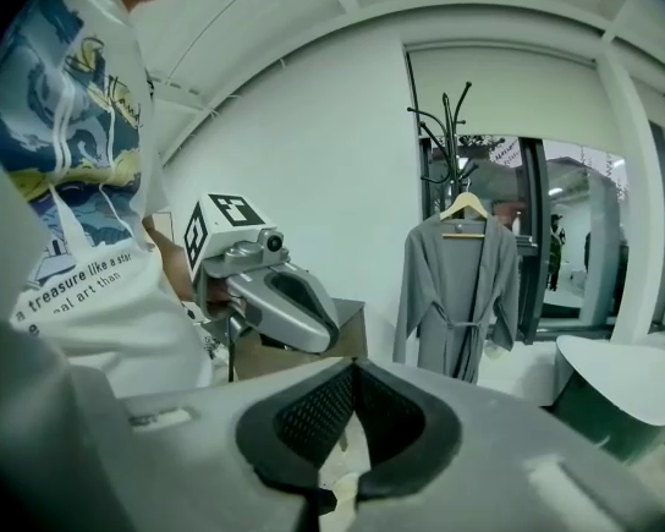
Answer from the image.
### Can you tell how far the rack at column 445, row 124 is from the camera?
60.2 centimetres

### Find the distance between pixel column 441, row 371 and the rack at column 445, row 124.
106.6 centimetres

### closer one? pixel column 385, row 316 / pixel column 302, row 236
pixel column 385, row 316

### How much is the distance from pixel column 232, row 209 to pixel column 338, row 170?
102.0 centimetres

